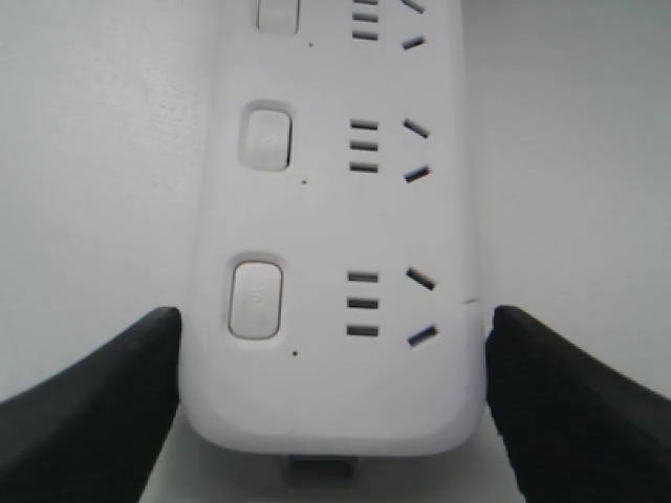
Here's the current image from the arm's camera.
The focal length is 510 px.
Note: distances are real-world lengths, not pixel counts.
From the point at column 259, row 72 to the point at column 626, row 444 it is 0.111m.
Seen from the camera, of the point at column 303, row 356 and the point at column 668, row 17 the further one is the point at column 668, row 17.
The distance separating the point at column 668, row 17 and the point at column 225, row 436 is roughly 0.223m.
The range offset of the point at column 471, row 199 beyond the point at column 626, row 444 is 0.069m.
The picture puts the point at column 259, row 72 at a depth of 0.134m.
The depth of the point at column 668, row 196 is 0.178m.
